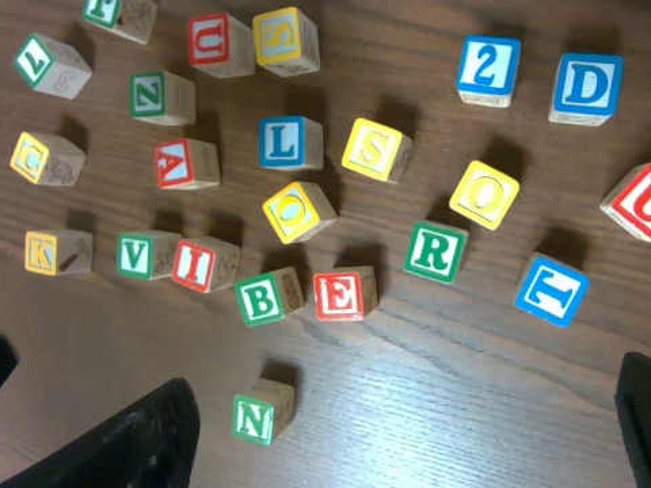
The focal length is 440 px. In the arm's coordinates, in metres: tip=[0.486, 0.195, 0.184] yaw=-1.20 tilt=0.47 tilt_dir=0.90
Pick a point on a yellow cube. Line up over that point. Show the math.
Yellow cube: pixel (487, 189)
Going straight down, the gripper lands at: (467, 291)
Error right in the image: about 0.013 m
Error up in the image: about 0.061 m
Image right, in the arm's axes = (cos(yaw), sin(yaw)) = (cos(-1.20), sin(-1.20)) = (0.362, -0.932)
Image up, in the arm's axes = (-sin(yaw), cos(yaw)) = (0.932, 0.362)
Move = error right * image right + error up * image up = 0.013 * (0.362, -0.932) + 0.061 * (0.932, 0.362) = (0.062, 0.010) m
New position = tip + move = (0.486, 0.195) + (0.062, 0.010) = (0.548, 0.205) m
Distance to move = sqrt(0.062^2 + 0.010^2) = 0.063 m
Lined up to begin with (within 0.02 m)? 0.063 >= 0.02, so no
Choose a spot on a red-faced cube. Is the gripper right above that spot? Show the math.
Red-faced cube: pixel (650, 201)
Going straight down, the gripper lands at: (467, 291)
Error right in the image: about 0.094 m
Error up in the image: about 0.054 m
Image right, in the arm's axes = (cos(yaw), sin(yaw)) = (cos(-1.20), sin(-1.20)) = (0.362, -0.932)
Image up, in the arm's axes = (-sin(yaw), cos(yaw)) = (0.932, 0.362)
Move = error right * image right + error up * image up = 0.094 * (0.362, -0.932) + 0.054 * (0.932, 0.362) = (0.084, -0.068) m
New position = tip + move = (0.486, 0.195) + (0.084, -0.068) = (0.570, 0.127) m
Distance to move = sqrt(0.084^2 + (-0.068)^2) = 0.108 m
Lined up (within 0.02 m)? 0.108 >= 0.02, so no
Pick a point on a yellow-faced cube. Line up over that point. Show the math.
Yellow-faced cube: pixel (297, 209)
Going straight down, the gripper lands at: (467, 291)
Error right in the image: about -0.100 m
Error up in the image: about 0.051 m
Image right, in the arm's axes = (cos(yaw), sin(yaw)) = (cos(-1.20), sin(-1.20)) = (0.362, -0.932)
Image up, in the arm's axes = (-sin(yaw), cos(yaw)) = (0.932, 0.362)
Move = error right * image right + error up * image up = -0.100 * (0.362, -0.932) + 0.051 * (0.932, 0.362) = (0.011, 0.112) m
New position = tip + move = (0.486, 0.195) + (0.011, 0.112) = (0.497, 0.307) m
Distance to move = sqrt(0.011^2 + 0.112^2) = 0.113 m
Lined up to begin with (within 0.02 m)? 0.113 >= 0.02, so no
